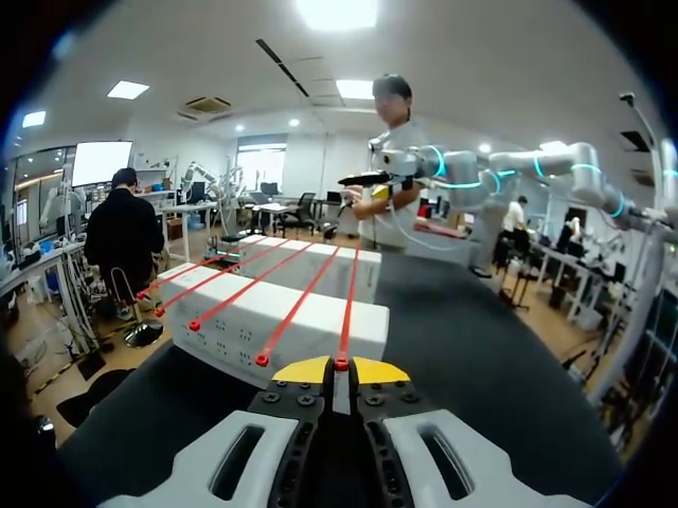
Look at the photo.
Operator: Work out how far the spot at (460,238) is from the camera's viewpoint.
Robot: 170.0 cm
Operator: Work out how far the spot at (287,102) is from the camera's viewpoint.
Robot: 313.1 cm
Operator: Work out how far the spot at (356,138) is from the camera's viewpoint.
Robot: 469.4 cm
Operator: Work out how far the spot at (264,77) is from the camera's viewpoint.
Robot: 216.8 cm
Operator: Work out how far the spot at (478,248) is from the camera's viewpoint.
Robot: 175.3 cm
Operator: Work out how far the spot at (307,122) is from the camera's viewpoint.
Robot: 406.1 cm
